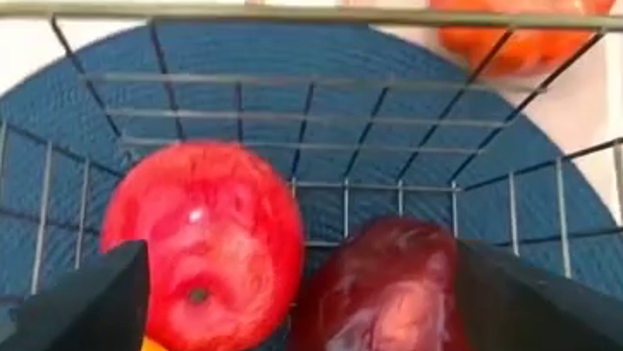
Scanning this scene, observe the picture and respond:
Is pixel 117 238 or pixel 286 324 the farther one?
pixel 286 324

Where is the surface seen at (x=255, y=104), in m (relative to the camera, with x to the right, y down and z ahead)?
(-0.029, -0.036, 0.280)

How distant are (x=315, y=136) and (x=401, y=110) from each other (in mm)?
46

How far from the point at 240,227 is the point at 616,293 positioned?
0.629 ft

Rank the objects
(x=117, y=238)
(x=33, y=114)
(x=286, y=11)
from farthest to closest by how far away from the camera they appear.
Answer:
(x=33, y=114) → (x=117, y=238) → (x=286, y=11)

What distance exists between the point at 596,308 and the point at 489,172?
0.213 metres

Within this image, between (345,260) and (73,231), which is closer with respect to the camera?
(345,260)

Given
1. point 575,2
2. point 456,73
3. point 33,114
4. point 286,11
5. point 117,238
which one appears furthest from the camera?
point 456,73

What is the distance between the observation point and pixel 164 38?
0.929 ft

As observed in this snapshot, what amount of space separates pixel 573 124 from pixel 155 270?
0.222m

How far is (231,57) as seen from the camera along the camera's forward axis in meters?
0.284

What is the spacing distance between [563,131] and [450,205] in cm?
7.2

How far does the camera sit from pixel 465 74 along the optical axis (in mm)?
293

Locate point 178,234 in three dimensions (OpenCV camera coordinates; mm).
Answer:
(-46, 20, 189)

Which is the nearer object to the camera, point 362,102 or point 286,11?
point 286,11

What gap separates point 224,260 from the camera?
0.190 meters

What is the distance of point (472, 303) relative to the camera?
101 millimetres

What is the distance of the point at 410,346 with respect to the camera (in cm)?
19.1

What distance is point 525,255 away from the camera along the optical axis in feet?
0.908

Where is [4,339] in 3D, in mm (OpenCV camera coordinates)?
(-36, 19, 62)

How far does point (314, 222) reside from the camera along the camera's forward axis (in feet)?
0.891

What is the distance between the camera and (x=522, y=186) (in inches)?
11.21
